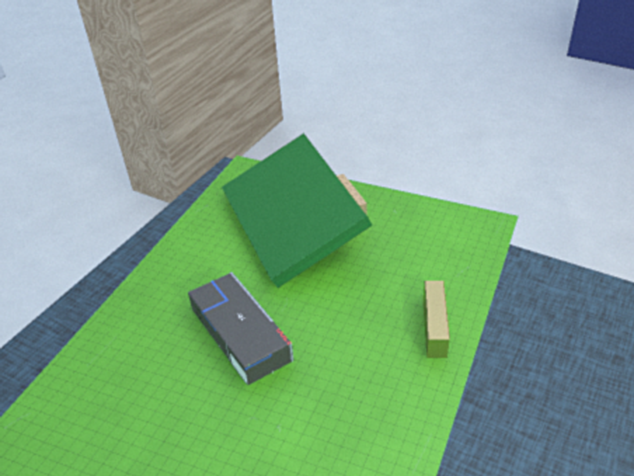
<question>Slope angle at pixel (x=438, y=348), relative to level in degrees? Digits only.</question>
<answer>90</answer>
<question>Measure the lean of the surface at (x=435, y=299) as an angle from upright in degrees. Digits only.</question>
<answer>90</answer>
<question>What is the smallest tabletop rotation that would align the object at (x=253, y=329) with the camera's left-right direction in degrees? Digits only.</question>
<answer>57</answer>
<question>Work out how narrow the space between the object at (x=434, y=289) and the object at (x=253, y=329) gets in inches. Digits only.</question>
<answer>4</answer>
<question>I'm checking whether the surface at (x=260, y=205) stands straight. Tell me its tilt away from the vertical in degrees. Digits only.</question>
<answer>67</answer>
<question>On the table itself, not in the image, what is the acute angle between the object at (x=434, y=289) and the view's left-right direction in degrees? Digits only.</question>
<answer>86</answer>
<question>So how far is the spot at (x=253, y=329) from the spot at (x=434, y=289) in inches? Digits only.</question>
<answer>6</answer>
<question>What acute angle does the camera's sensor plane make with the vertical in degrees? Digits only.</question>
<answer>40</answer>
